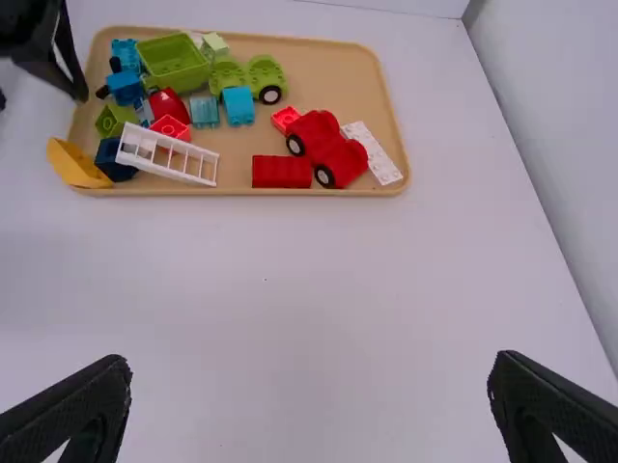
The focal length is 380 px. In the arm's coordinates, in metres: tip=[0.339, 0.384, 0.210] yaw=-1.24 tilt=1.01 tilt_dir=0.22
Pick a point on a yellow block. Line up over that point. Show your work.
Yellow block: pixel (73, 166)
Going straight down, the gripper lands at: (261, 435)
Gap right in the picture: about -0.192 m
Gap up in the picture: about 0.217 m
Picture right, in the arm's axes = (cos(yaw), sin(yaw)) = (cos(-1.24), sin(-1.24)) = (0.325, -0.946)
Picture up, in the arm's axes = (-sin(yaw), cos(yaw)) = (0.946, 0.325)
Move = gap right * picture right + gap up * picture up = -0.192 * (0.325, -0.946) + 0.217 * (0.946, 0.325) = (0.143, 0.252) m
Goal = tip + move = (0.339, 0.384) + (0.143, 0.252) = (0.482, 0.636) m
Distance to move = sqrt(0.143^2 + 0.252^2) = 0.290 m
Already lined up (within 0.02 m)? 0.290 >= 0.02, so no
